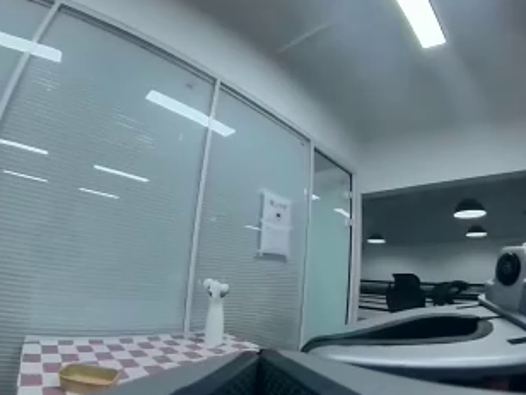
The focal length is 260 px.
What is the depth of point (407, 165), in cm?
254.7
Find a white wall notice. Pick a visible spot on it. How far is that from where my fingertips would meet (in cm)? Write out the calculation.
Where the fingertips would meet: pixel (271, 337), depth ≈ 11.0 cm
White wall notice: pixel (274, 224), depth ≈ 188.2 cm
Ahead = object depth - fingertip depth = 188.2 - 11.0 = 177.2 cm
Right of the fingertips ≈ 14.3 cm
Down from the fingertips ≈ -0.7 cm
Total distance = sqrt(ahead^2 + right^2 + down^2) = sqrt(177.2^2 + 14.3^2 + (-0.7)^2) = 177.8 cm
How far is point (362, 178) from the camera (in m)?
2.908
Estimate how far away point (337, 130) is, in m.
2.665
